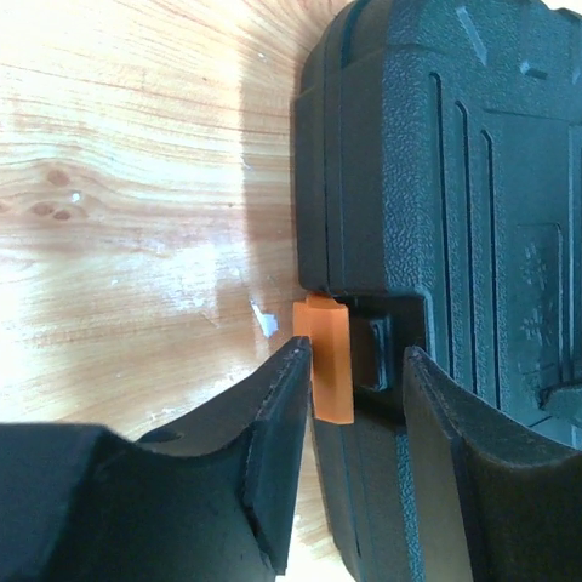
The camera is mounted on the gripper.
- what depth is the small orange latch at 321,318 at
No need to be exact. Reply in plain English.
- Approximately 15 cm.
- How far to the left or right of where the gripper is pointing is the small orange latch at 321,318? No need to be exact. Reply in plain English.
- 1 cm left, roughly.
